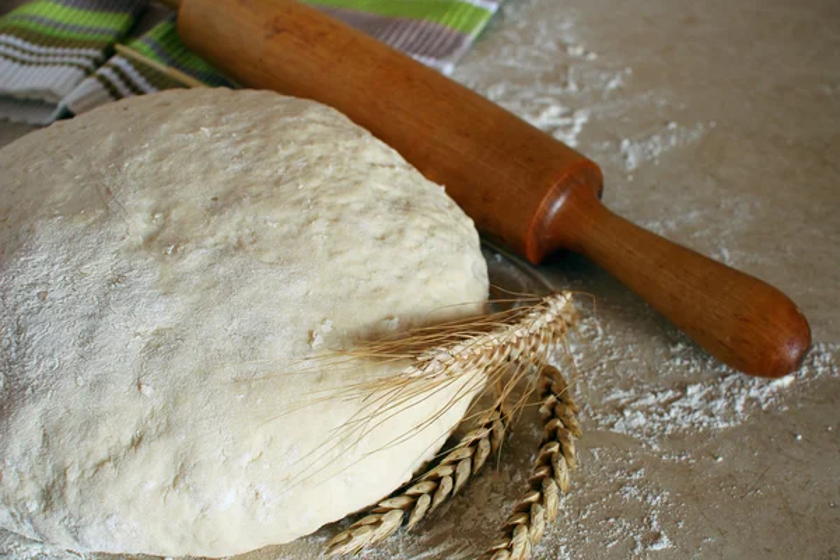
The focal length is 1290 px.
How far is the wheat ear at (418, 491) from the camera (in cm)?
48.5
